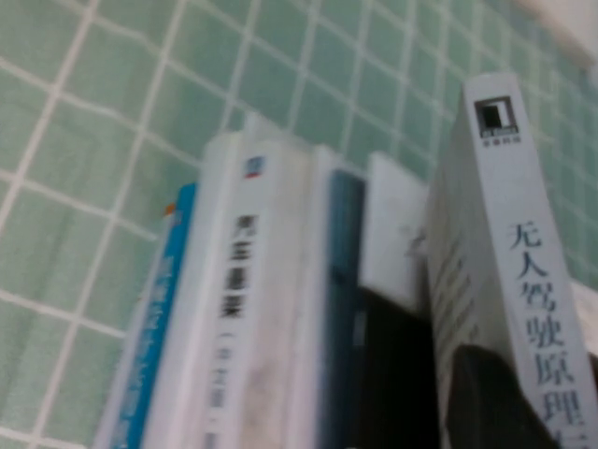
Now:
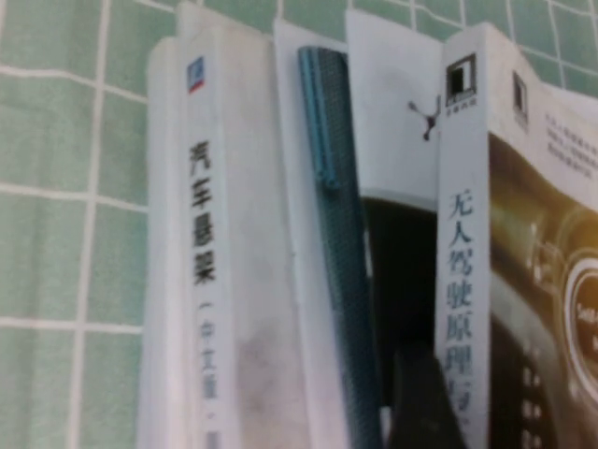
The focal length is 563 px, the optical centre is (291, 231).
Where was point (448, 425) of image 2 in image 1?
on the gripper
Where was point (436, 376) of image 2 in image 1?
on the gripper
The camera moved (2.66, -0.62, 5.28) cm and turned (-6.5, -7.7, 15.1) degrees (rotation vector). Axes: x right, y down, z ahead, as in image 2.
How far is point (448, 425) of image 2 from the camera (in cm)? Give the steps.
Same point in image 1: it moves with the camera, so can't triangulate
Depth by eye ≈ 8.3 cm
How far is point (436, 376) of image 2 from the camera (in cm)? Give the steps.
Same point in image 1: it moves with the camera, so can't triangulate
Depth by eye ≈ 9.8 cm
